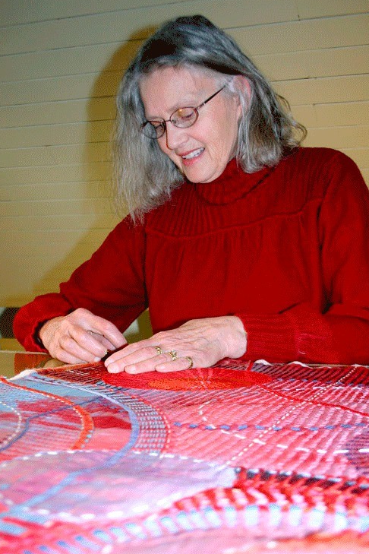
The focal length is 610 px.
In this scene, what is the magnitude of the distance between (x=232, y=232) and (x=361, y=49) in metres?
1.37

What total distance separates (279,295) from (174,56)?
53cm

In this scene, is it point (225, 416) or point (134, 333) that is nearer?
point (225, 416)

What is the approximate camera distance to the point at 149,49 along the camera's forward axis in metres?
1.30

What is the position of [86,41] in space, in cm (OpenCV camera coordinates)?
(-41, -99, 262)

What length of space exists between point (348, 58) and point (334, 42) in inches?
3.2

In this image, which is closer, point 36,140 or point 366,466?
point 366,466

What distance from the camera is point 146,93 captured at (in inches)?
51.4

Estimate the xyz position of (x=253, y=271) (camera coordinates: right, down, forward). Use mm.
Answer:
(140, -11, 1244)

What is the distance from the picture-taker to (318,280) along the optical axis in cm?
121

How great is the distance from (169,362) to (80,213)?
215 cm

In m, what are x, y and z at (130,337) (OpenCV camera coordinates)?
(-0.27, 0.30, 3.05)

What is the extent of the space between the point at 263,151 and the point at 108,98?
59.9 inches

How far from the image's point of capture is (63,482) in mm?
399

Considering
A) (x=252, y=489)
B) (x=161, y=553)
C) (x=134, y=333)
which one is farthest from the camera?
(x=134, y=333)

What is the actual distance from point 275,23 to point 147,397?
2.05 meters

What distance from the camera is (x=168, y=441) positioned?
0.50 metres

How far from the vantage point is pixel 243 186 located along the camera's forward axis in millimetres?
1329

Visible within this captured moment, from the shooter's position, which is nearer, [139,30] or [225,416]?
[225,416]

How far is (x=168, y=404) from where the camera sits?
64 centimetres

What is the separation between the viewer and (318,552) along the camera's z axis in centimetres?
30

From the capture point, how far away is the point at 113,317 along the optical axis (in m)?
1.57

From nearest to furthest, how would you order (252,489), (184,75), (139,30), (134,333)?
1. (252,489)
2. (184,75)
3. (139,30)
4. (134,333)
